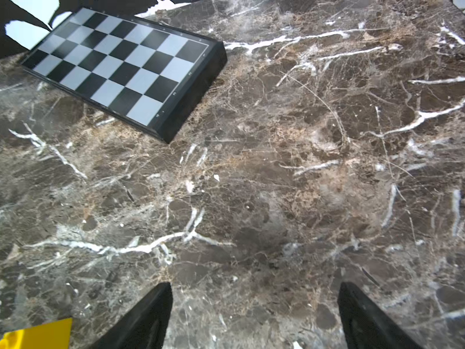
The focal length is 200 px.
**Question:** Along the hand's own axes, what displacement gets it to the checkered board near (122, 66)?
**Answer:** 17.4 cm to the left / 9.6 cm up / 22.8 cm forward

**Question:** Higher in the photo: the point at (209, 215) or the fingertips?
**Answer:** the point at (209, 215)

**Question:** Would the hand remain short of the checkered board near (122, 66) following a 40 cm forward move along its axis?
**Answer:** no

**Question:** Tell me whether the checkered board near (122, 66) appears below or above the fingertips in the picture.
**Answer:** above

